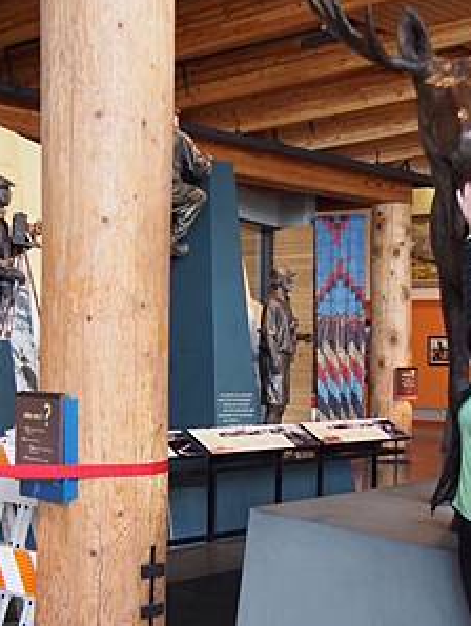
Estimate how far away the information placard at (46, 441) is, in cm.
362.1
